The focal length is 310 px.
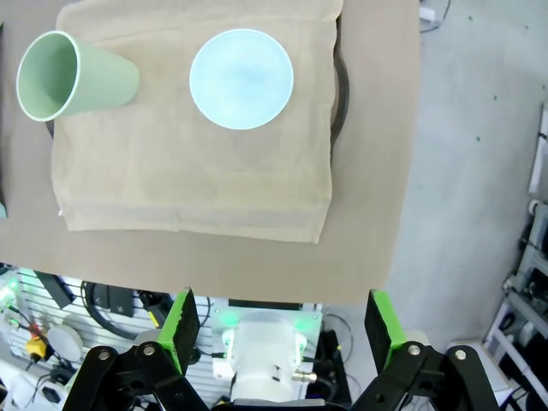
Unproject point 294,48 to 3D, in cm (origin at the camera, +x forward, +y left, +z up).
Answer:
(35.1, -2.0, 20.4)

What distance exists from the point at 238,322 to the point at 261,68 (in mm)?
522

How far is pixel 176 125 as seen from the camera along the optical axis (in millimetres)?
381

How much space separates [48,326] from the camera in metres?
0.69

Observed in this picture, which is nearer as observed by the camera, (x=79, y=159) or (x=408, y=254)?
(x=79, y=159)

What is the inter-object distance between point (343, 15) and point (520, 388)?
7.686 ft

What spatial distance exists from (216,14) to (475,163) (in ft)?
4.64

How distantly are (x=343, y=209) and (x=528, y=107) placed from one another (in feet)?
5.05

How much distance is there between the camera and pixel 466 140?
1258mm

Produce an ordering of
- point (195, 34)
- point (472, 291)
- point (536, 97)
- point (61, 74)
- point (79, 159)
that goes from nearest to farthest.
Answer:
point (61, 74)
point (195, 34)
point (79, 159)
point (536, 97)
point (472, 291)

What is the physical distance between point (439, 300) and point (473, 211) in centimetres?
53.7

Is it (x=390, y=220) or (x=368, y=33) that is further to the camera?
(x=390, y=220)

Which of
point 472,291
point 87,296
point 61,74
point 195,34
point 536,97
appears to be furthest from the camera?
point 472,291

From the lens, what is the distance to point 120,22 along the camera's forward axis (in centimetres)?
33.1

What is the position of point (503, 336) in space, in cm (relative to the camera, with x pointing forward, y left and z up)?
(153.2, -146.3, -80.9)

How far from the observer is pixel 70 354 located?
65.7 centimetres

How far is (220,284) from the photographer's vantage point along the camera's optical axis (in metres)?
0.46

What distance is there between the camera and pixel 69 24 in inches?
12.57

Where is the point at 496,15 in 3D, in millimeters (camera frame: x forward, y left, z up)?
(1039, -1083, 975)

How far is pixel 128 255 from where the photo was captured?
44.8 cm

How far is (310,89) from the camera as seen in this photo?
366 millimetres

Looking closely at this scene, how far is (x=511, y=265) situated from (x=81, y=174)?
80.43 inches

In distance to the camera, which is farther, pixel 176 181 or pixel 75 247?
pixel 75 247
